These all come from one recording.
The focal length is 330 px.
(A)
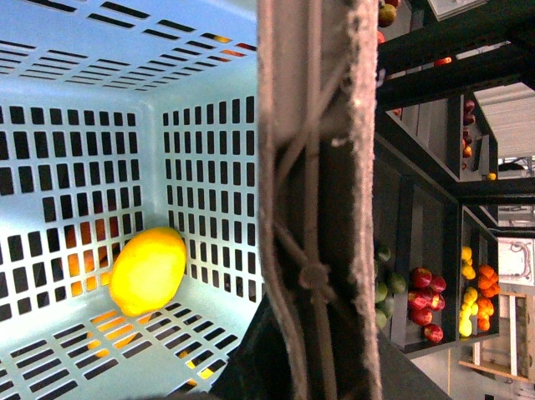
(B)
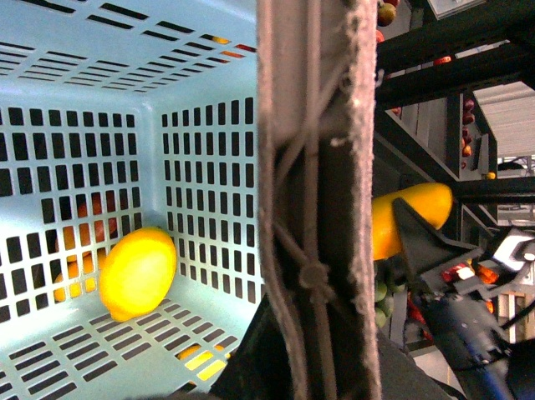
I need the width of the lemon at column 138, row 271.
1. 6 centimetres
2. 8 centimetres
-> 2. 8 centimetres
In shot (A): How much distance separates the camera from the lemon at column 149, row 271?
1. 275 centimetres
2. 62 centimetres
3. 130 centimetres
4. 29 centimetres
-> 4. 29 centimetres
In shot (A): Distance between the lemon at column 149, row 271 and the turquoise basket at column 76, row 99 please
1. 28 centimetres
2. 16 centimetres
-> 2. 16 centimetres
